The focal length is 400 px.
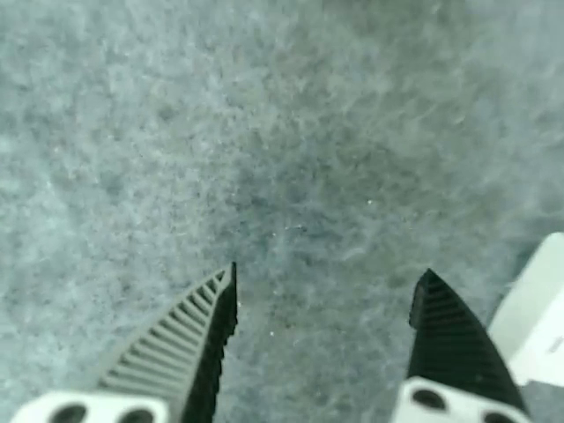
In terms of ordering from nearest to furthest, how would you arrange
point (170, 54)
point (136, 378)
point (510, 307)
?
point (136, 378), point (170, 54), point (510, 307)

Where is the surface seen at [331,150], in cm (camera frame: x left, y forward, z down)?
(-1.6, 12.8, -1.9)

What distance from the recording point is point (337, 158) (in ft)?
0.420

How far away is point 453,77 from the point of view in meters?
0.128

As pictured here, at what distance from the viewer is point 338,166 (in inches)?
5.07

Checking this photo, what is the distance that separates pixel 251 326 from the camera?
13.6cm

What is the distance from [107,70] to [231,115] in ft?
0.123

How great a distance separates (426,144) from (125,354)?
10.6 cm

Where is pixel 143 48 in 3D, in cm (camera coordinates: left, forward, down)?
(4.0, 11.6, -4.7)

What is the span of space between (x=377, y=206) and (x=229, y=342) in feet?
0.224

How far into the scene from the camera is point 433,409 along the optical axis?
7.1cm

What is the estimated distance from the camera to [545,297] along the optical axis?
0.421 feet

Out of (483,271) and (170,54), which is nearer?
(170,54)

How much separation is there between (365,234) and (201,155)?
0.060m

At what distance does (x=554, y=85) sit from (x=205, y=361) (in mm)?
138

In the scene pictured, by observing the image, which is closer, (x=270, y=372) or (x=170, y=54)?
(x=170, y=54)

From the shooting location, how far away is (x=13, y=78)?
0.114 metres

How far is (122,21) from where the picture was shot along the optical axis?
11.4 centimetres

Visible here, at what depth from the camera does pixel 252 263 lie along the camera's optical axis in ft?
0.432

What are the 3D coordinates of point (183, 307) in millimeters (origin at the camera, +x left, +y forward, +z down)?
(25, 103, 25)

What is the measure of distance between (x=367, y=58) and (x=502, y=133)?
0.172 ft

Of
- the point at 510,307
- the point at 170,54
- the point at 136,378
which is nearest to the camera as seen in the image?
the point at 136,378
